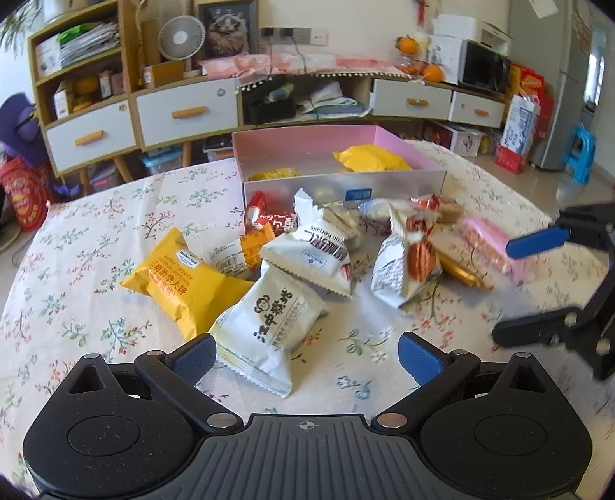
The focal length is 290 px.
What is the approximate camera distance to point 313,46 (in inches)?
44.33

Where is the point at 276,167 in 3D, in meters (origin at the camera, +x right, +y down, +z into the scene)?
(-0.045, -0.121, 0.413)

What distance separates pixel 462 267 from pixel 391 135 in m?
0.30

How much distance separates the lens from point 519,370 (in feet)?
0.23

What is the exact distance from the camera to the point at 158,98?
814mm

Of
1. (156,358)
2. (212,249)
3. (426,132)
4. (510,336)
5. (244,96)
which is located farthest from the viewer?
(426,132)

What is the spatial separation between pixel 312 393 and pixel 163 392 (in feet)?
0.40

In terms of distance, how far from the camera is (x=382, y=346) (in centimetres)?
19.3

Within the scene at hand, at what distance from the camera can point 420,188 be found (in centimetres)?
33.5

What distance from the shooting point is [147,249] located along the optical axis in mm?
275

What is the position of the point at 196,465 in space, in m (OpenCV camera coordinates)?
(-0.022, 0.041, 0.042)

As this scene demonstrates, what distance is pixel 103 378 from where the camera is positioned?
0.213 feet

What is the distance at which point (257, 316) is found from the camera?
0.575 ft

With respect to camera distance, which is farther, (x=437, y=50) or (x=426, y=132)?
(x=426, y=132)

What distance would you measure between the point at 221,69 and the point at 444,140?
3.951ft

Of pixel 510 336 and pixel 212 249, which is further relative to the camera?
pixel 212 249

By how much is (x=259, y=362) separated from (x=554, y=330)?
16.9 cm

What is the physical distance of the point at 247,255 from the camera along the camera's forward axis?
24.2 centimetres

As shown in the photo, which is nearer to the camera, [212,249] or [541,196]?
[212,249]

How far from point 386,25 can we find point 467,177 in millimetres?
1238

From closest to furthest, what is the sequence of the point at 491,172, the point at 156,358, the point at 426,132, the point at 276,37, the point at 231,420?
the point at 231,420
the point at 156,358
the point at 276,37
the point at 491,172
the point at 426,132

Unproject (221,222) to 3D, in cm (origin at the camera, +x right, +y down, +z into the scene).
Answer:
(-9.5, -3.1, 31.1)

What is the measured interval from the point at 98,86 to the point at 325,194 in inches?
44.29
